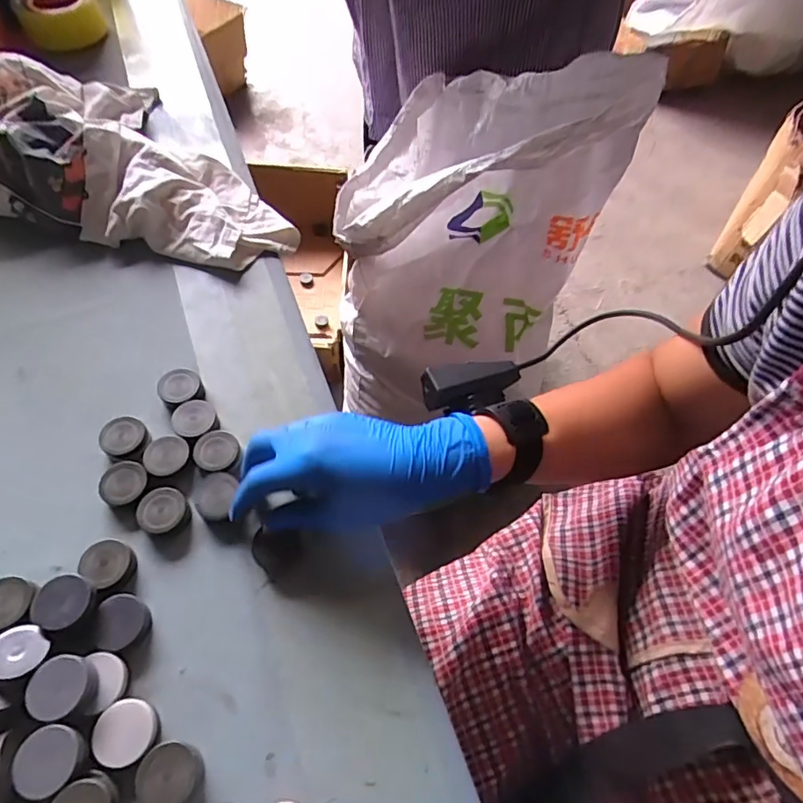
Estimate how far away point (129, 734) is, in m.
0.305
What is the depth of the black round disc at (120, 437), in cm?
40.7
